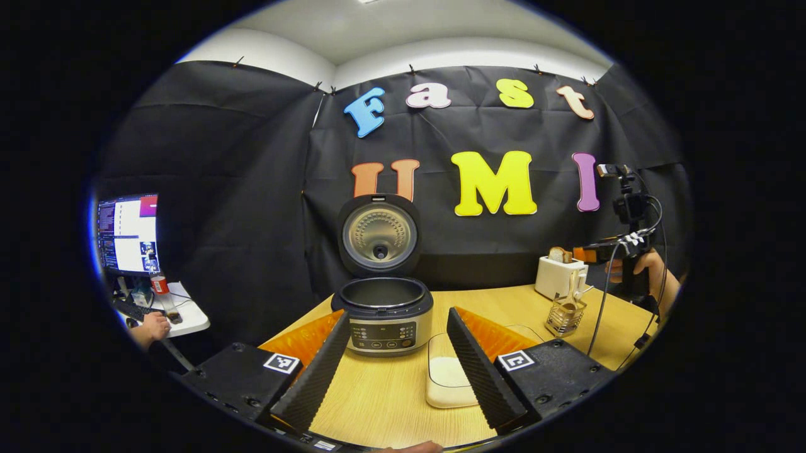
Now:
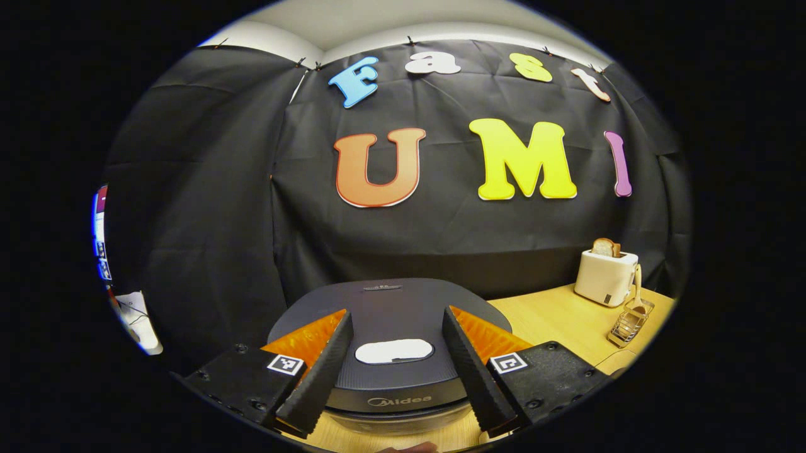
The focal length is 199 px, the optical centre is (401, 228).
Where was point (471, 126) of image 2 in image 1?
[452, 158]
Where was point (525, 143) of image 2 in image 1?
[494, 171]
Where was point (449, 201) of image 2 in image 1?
[433, 217]
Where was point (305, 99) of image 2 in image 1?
[325, 125]
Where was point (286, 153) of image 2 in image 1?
[312, 174]
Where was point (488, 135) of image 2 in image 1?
[464, 166]
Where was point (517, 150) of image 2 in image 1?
[487, 177]
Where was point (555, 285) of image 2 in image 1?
[519, 283]
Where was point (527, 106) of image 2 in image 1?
[501, 136]
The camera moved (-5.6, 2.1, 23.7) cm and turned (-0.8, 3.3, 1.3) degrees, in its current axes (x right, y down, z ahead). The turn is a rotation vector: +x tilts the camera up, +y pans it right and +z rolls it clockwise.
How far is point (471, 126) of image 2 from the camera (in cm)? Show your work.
Match in image 1: (452, 158)
Lens distortion: too large to triangulate
Depth by eye ≈ 51.2 cm
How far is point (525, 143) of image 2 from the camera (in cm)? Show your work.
Match in image 1: (494, 171)
Lens distortion: too large to triangulate
Depth by eye ≈ 46.4 cm
